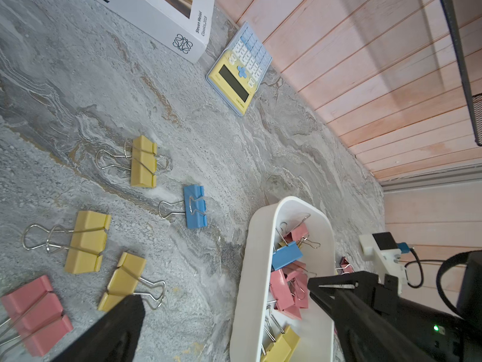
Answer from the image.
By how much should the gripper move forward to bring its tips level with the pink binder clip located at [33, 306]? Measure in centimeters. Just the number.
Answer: 3.6
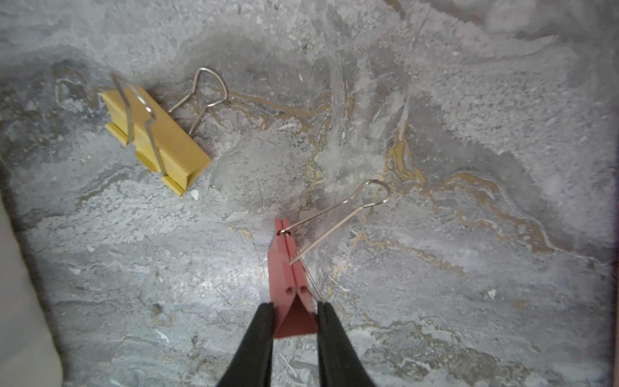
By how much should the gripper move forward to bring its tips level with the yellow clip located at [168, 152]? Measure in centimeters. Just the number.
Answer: 3.9
